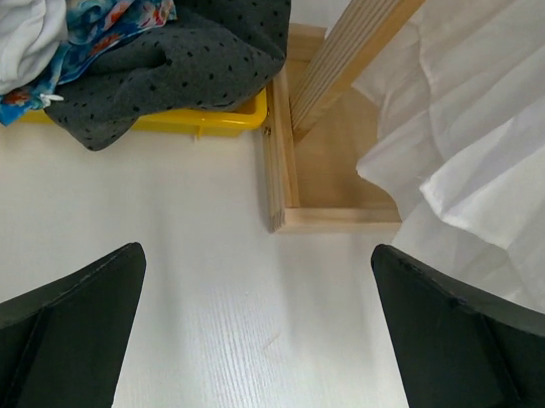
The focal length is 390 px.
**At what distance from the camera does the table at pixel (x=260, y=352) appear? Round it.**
0.38 meters

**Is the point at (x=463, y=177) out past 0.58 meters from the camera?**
Nope

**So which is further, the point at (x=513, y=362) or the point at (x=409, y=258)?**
The point at (x=409, y=258)

